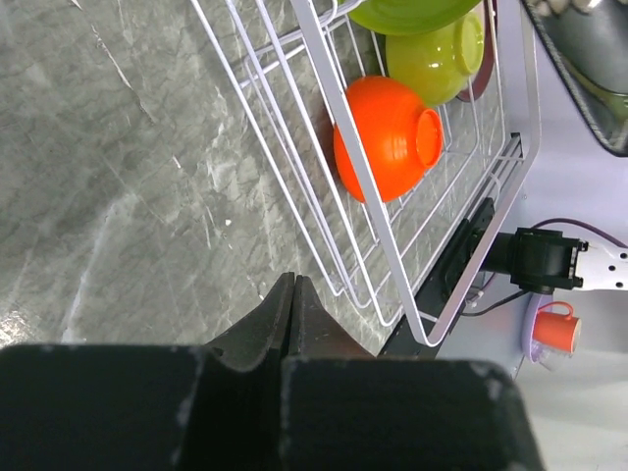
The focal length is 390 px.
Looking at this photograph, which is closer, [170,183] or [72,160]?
[72,160]

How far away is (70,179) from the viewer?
20.3cm

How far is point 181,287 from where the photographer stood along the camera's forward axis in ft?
0.846

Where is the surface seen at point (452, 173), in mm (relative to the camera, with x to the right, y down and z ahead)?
(199, -92, 545)

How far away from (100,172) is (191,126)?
0.065 meters

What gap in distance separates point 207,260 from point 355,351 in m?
0.202

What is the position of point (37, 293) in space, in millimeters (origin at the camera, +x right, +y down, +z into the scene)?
(-143, 29, 198)

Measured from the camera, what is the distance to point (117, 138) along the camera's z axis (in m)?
0.218

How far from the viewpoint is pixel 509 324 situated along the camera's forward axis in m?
0.839

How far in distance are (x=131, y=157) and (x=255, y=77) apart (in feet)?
0.361

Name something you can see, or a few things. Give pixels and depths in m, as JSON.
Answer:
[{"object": "lime green bowl", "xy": [437, 59], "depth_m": 0.342}]

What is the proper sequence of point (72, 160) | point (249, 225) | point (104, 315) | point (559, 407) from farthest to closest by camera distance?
point (559, 407) → point (249, 225) → point (104, 315) → point (72, 160)

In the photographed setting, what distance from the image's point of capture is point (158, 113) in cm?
23.3

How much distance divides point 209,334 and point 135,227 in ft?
0.313

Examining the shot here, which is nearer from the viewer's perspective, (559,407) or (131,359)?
(131,359)

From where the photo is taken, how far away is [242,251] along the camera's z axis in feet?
0.957

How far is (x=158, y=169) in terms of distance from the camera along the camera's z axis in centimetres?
23.8

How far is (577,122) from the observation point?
0.668 meters
